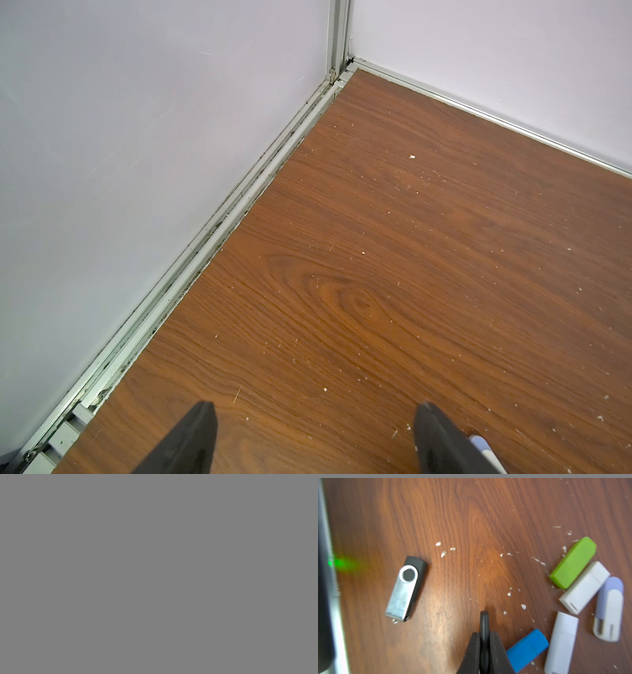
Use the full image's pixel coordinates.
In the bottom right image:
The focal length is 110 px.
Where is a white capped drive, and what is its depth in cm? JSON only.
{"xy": [585, 588], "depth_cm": 11.0}
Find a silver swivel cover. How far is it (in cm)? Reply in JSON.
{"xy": [406, 588], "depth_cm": 9.8}
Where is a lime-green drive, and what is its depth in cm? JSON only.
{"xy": [573, 563], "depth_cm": 11.1}
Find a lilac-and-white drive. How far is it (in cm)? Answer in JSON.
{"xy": [609, 608], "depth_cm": 10.7}
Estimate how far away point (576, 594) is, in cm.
10.9
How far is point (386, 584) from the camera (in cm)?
10.7
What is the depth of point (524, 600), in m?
0.112
